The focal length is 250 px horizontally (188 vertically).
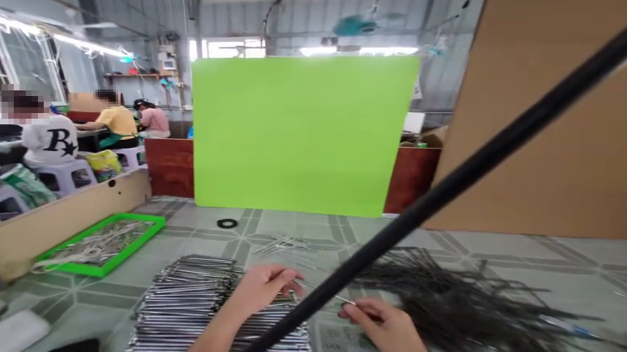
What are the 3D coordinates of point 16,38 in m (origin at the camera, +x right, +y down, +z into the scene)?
(-2.549, -1.601, 1.653)

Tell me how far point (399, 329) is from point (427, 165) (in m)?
0.612

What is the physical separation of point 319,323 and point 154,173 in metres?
0.743

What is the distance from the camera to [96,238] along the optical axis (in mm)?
519

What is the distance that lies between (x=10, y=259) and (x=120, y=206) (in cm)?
32.1

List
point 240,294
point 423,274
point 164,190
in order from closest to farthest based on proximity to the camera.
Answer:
point 240,294 → point 423,274 → point 164,190

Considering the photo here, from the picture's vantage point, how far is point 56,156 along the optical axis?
1.802 m

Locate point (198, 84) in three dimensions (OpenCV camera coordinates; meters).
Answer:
(-0.333, -0.360, 0.687)

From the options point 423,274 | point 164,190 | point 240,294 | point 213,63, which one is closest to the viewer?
point 240,294

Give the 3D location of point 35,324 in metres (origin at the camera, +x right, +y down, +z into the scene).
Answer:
(-0.410, 0.298, 0.291)

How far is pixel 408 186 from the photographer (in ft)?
2.949

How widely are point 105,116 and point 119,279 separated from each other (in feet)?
9.585

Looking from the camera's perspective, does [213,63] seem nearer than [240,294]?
No

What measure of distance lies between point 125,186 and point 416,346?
0.797 metres

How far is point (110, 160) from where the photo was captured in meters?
2.317

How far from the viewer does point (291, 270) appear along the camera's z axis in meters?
0.381

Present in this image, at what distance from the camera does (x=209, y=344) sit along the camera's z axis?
0.281 metres

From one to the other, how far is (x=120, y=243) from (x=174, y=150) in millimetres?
403

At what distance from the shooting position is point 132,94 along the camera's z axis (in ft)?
10.727

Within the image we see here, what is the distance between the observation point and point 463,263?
0.697 metres

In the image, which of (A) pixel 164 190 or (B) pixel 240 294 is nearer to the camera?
(B) pixel 240 294

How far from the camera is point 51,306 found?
0.345 m
